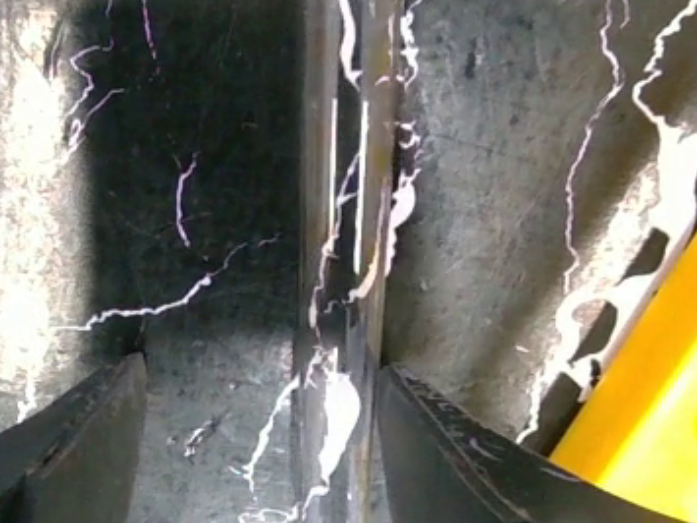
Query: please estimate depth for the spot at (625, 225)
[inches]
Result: 6 inches
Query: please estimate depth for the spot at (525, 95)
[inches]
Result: 5 inches
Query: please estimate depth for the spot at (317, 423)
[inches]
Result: 6 inches
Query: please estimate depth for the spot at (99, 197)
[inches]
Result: 5 inches
